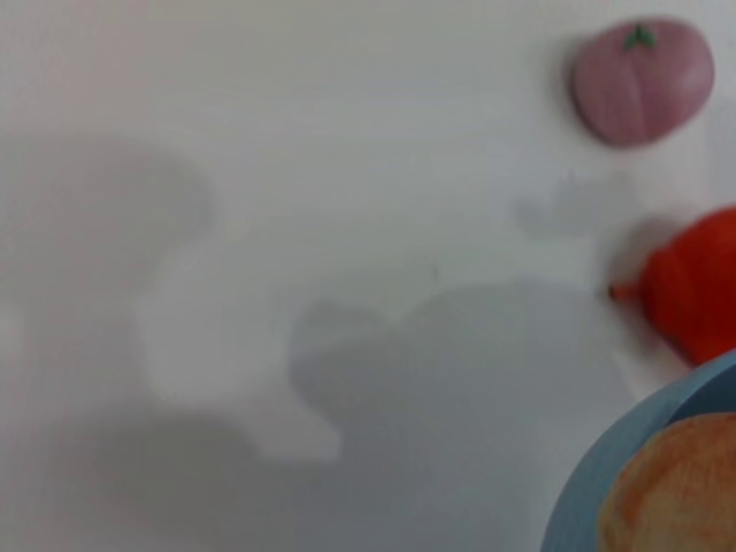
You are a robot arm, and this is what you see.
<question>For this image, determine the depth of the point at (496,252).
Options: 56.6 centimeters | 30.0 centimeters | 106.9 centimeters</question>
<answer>30.0 centimeters</answer>
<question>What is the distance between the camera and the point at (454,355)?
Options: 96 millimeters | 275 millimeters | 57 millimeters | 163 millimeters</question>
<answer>275 millimeters</answer>
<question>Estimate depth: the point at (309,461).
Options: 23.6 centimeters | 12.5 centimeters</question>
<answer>23.6 centimeters</answer>
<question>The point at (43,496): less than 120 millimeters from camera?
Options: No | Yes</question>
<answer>No</answer>
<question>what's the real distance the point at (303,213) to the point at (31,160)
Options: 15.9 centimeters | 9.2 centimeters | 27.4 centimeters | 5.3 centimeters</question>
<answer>9.2 centimeters</answer>
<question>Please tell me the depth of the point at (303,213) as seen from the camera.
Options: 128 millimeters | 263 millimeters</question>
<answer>263 millimeters</answer>
